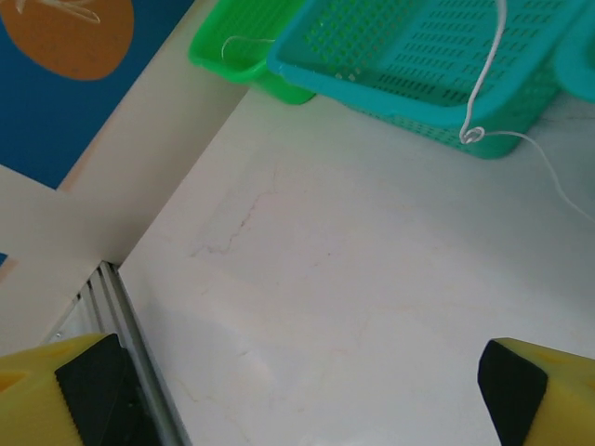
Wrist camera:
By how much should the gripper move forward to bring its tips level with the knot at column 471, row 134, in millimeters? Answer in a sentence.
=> To be level with the knot at column 471, row 134, the gripper must still advance 161 millimeters.
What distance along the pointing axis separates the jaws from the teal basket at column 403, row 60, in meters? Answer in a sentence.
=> Projected onto the approach axis, the distance from the fingertips to the teal basket at column 403, row 60 comes to 0.367 meters.
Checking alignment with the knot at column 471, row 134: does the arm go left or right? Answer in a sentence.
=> Relative to the end effector, the knot at column 471, row 134 falls on the right.
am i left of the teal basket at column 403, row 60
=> yes
